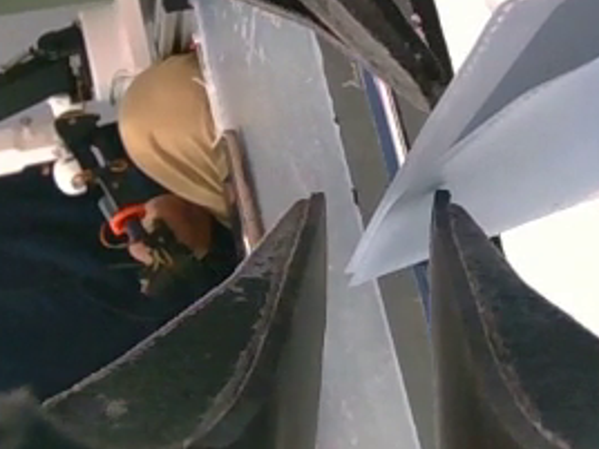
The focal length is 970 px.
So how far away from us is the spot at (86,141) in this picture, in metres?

It's 1.050 m away.

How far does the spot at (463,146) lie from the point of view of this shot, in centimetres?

Roughly 14.3 cm from the viewpoint.

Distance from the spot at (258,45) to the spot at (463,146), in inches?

roughly 17.4 in

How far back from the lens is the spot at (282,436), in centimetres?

7.9 cm, roughly.

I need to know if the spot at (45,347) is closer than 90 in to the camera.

yes

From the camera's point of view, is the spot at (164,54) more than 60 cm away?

yes

